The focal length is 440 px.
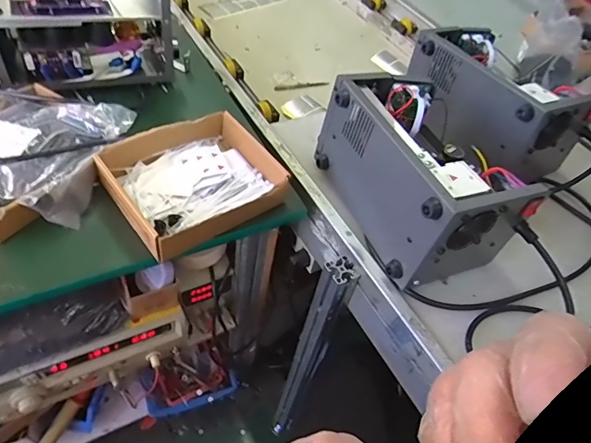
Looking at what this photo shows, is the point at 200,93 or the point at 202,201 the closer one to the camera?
the point at 202,201

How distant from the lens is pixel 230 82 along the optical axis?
869 mm

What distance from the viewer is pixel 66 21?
26.16 inches

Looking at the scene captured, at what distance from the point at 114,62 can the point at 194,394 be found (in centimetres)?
74.5

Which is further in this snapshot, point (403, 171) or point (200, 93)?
point (200, 93)

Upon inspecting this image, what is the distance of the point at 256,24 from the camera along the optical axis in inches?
48.06

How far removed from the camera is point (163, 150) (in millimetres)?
685

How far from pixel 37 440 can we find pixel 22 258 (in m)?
0.621

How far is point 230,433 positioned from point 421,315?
825mm

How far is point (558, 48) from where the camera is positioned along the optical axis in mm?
971

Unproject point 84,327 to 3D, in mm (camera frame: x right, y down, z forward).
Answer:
(-341, 172, 704)

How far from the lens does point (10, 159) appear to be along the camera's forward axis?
57.7 centimetres

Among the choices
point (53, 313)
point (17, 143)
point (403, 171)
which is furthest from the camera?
point (53, 313)

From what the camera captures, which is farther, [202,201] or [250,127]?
[250,127]

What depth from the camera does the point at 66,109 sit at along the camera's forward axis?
2.116 ft

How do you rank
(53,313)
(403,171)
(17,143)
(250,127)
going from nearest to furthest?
(403,171), (17,143), (53,313), (250,127)

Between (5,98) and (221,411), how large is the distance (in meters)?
0.906

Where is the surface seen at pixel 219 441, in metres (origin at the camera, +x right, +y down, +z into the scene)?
(-0.202, 0.588, 1.167)

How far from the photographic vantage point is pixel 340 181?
688 millimetres

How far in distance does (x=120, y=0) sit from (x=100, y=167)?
0.326m

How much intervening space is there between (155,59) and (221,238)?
0.453m

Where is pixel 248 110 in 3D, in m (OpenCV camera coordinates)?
(-0.088, -0.210, 0.824)

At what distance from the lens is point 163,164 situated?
2.173ft
